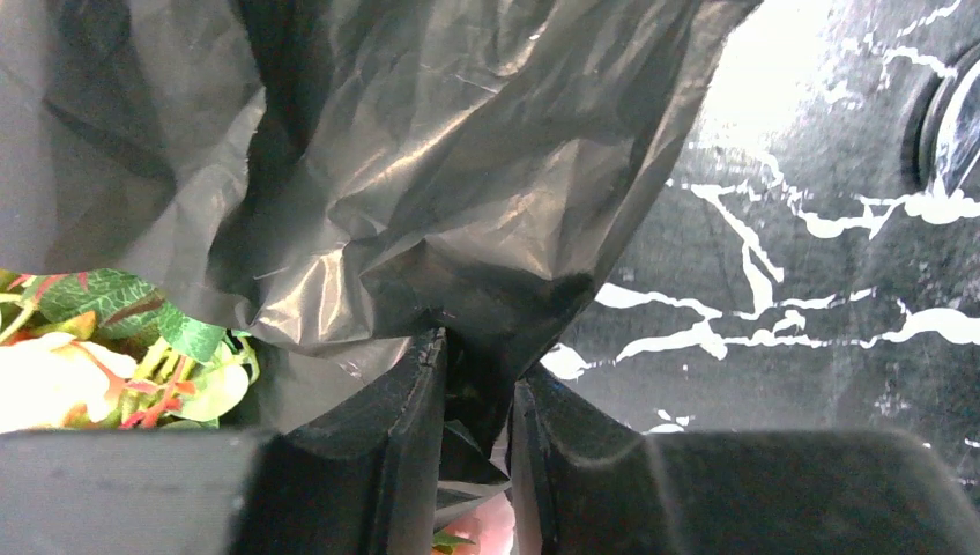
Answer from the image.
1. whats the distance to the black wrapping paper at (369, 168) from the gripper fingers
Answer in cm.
5.8cm.
